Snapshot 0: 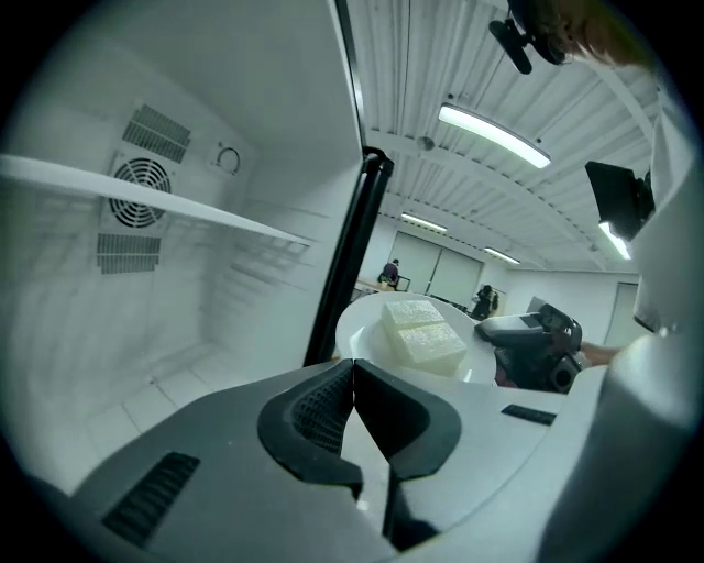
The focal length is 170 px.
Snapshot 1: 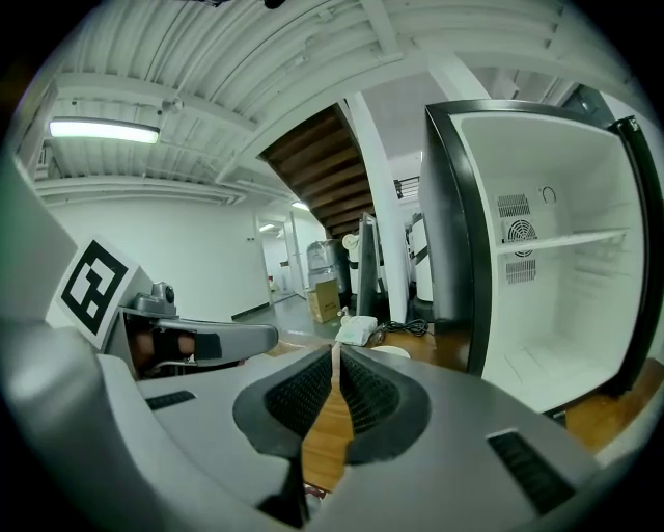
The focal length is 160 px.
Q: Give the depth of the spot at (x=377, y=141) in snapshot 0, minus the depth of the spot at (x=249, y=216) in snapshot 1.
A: -202 cm
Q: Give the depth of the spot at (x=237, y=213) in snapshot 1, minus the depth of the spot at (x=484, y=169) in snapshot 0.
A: 196 cm
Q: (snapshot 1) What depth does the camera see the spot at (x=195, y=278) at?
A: 350 cm
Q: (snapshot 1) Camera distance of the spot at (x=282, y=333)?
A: 283 cm
